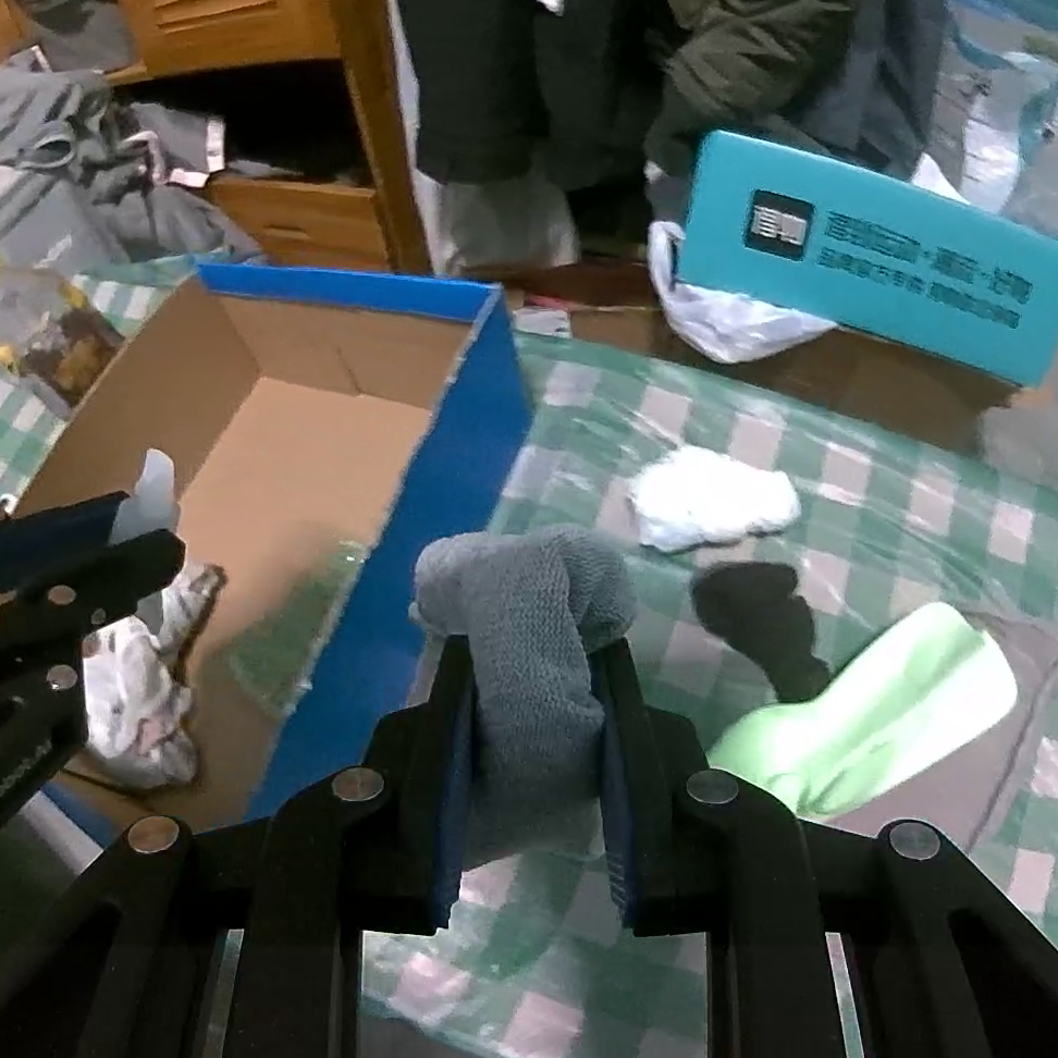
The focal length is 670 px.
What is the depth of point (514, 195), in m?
0.799
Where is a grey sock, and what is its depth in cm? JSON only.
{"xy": [533, 649], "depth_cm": 10.4}
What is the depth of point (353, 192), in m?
0.830
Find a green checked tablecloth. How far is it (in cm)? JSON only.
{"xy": [1056, 551], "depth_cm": 33.4}
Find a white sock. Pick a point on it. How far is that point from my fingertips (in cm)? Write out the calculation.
Where the fingertips would meet: at (542, 677), depth ≈ 12.9 cm
White sock: at (713, 496), depth ≈ 34.1 cm
Ahead = object depth − fingertip depth = 34.1 − 12.9 = 21.2 cm
Right of the fingertips ≈ 9.0 cm
Down from the fingertips ≈ -3.4 cm
Distance = √(ahead² + right² + down²) = √(21.2² + 9.0² + (-3.4)²) = 23.3 cm
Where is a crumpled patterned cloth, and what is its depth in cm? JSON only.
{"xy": [142, 692], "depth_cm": 30.9}
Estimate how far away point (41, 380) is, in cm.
36.2
